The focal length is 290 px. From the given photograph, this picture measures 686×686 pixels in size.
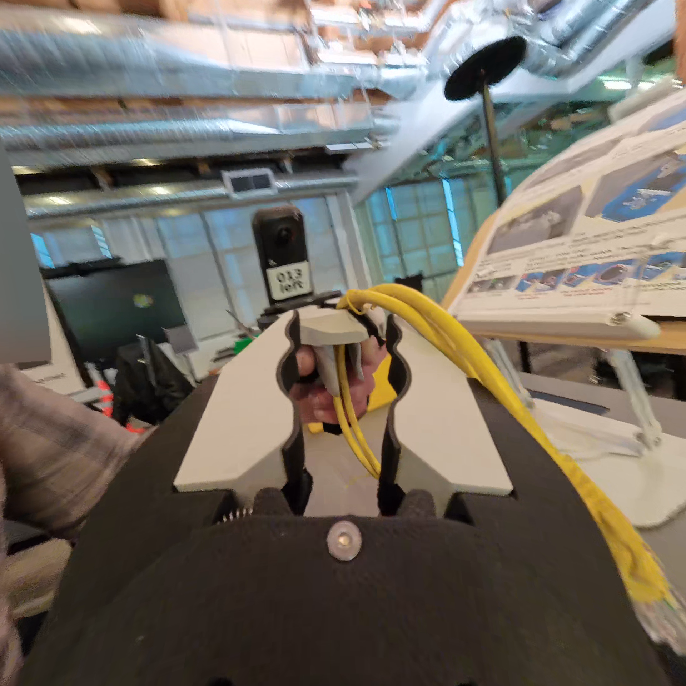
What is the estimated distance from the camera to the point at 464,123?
147.33 inches

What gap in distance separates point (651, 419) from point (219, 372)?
1.368 ft

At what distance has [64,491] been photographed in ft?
0.983

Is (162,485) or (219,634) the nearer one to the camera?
(219,634)

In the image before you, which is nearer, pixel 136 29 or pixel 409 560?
pixel 409 560

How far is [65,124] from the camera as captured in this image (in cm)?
239.8

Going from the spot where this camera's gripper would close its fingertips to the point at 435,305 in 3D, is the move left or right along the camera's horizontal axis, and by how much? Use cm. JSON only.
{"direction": "right", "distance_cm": 3.5}

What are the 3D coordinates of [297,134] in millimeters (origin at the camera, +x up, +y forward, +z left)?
(2321, 3199, 506)

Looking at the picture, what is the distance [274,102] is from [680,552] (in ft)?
13.954

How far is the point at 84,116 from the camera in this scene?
2443 mm

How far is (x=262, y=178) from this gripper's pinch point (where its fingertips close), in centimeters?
486.4

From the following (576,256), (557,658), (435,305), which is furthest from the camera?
(576,256)

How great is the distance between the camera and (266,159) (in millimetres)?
4226

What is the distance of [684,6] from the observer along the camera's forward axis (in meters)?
1.544

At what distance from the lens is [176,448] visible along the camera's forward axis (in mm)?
69

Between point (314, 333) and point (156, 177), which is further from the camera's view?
point (156, 177)

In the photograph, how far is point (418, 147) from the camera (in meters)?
3.520

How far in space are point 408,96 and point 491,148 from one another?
218.7 cm

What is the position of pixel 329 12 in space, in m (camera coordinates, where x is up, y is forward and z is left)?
(2.555, 2.227, 0.101)

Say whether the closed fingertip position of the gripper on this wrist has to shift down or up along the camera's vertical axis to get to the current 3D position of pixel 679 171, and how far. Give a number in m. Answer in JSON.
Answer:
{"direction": "up", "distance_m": 0.143}

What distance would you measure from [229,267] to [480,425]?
5422mm

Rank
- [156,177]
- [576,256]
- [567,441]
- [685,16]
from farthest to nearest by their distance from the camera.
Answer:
[156,177], [685,16], [567,441], [576,256]

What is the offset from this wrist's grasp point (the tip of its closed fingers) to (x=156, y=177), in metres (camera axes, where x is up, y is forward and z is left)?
(2.347, 3.952, 2.658)

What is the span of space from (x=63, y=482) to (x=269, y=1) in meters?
3.712

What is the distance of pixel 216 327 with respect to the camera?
194.13 inches

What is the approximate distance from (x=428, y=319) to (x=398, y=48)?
3.637 m

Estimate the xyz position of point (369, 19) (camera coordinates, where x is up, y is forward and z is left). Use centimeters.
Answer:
(263.5, 234.2, -21.7)
